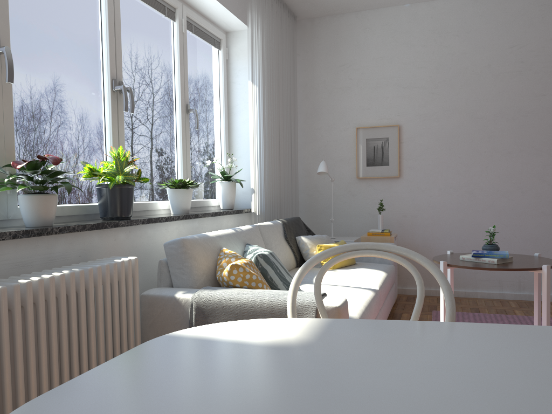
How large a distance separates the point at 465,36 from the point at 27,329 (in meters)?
4.51

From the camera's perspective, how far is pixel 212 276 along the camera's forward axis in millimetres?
2460

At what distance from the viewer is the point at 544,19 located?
4.37m

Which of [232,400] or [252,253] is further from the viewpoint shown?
[252,253]

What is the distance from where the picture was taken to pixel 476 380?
27.5 inches

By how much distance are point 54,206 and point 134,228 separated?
21.1 inches

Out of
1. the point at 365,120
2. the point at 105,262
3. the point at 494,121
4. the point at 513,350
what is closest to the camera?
the point at 513,350

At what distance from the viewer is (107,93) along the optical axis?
2658mm

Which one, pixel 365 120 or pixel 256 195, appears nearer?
pixel 256 195

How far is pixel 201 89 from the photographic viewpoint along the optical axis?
3.75 m

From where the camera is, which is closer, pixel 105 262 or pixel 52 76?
pixel 105 262

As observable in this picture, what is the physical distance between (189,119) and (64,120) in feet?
4.16

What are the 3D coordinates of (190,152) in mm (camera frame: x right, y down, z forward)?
(-639, -471, 3573)

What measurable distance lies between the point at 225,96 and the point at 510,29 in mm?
2744

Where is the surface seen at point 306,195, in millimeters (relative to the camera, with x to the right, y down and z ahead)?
(336, -210, 5184)

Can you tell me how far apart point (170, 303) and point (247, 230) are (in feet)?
3.27

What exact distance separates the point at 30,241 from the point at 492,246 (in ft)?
7.68

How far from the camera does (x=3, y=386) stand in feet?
4.94

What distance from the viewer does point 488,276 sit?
182 inches

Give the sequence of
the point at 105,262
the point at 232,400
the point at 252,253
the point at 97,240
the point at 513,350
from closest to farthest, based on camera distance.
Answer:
the point at 232,400
the point at 513,350
the point at 105,262
the point at 97,240
the point at 252,253

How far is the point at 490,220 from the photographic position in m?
4.60

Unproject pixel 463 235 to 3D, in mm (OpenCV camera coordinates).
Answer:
(1840, 201, 4682)

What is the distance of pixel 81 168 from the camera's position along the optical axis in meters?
2.49
